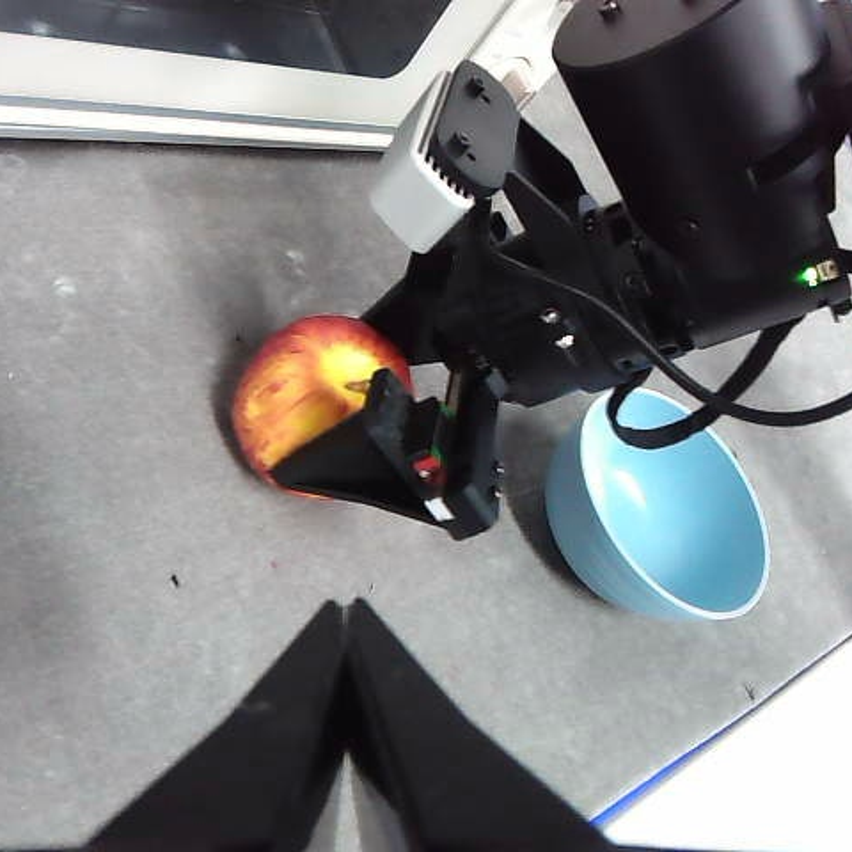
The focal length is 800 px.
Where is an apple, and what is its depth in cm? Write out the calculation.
Location: (304, 382)
Opposite edges: (236, 436), (379, 334)
Size in the image = √((379 − 236)² + (436 − 334)²) = 176 px
True size ≈ 7.1 cm
Depth = focal length × true size ÷ size in the image = 800 × 7.1 ÷ 176 = 32.3 cm
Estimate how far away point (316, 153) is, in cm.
47.1
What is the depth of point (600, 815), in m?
0.36
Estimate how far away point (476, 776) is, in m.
0.07
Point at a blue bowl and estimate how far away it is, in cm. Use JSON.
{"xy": [659, 528], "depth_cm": 44.7}
